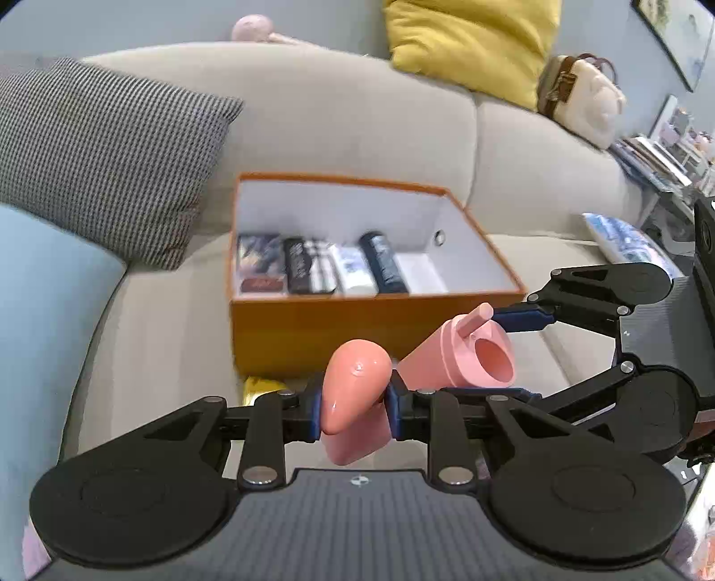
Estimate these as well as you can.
Say whether point (146, 401) is located less than 30 inches from the camera that shot this. Answer yes or no.
Answer: Yes
What's the depth of point (364, 128) in this frame? Tell me briefly.
Answer: Close to 19.7 inches.
Guess how far point (444, 272) is from the lens. Tell me briefly.
Answer: Close to 18.8 inches.
Would you say point (635, 346) or point (169, 69) is farther from the camera? Tell me briefly.
Answer: point (169, 69)
Is point (260, 178) at less than 20 inches from the camera? Answer yes or no.
Answer: Yes
Tell me the distance between the camera and point (148, 99). Answer in a sentence.
Answer: Its depth is about 11.8 inches.
how far is it point (260, 178) to point (146, 401)
Answer in a sentence.
Answer: I'd say 11.0 inches.
